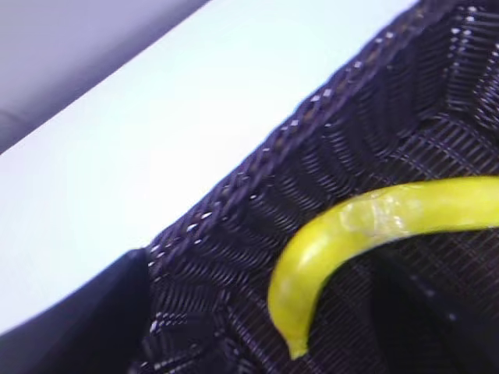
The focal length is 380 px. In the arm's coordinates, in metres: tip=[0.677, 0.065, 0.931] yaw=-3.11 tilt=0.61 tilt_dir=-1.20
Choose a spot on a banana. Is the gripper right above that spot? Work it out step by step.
Banana: pixel (323, 248)
Going straight down, the gripper lands at: (300, 269)
Error right in the picture: about 0.014 m
Error up in the picture: about 0.013 m
Picture right, in the arm's axes = (cos(yaw), sin(yaw)) = (cos(-3.11), sin(-3.11)) = (-1.000, -0.032)
Picture up, in the arm's axes = (-sin(yaw), cos(yaw)) = (0.032, -1.000)
Move = error right * picture right + error up * picture up = 0.014 * (-1.000, -0.032) + 0.013 * (0.032, -1.000) = (-0.014, -0.013) m
Goal = tip + move = (0.677, 0.065) + (-0.014, -0.013) = (0.663, 0.052) m
Distance to move = sqrt((-0.014)^2 + (-0.013)^2) = 0.019 m
Lined up (within 0.02 m)? 0.019 < 0.02, so yes
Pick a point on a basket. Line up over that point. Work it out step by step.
Basket: pixel (408, 113)
Going straight down, the gripper lands at: (300, 269)
Error right in the picture: about 0.072 m
Error up in the picture: about 0.105 m
Picture right, in the arm's axes = (cos(yaw), sin(yaw)) = (cos(-3.11), sin(-3.11)) = (-1.000, -0.032)
Picture up, in the arm's axes = (-sin(yaw), cos(yaw)) = (0.032, -1.000)
Move = error right * picture right + error up * picture up = 0.072 * (-1.000, -0.032) + 0.105 * (0.032, -1.000) = (-0.069, -0.107) m
Goal = tip + move = (0.677, 0.065) + (-0.069, -0.107) = (0.608, -0.042) m
Distance to move = sqrt((-0.069)^2 + (-0.107)^2) = 0.127 m
Lined up before moving (within 0.02 m)? 0.127 >= 0.02, so no
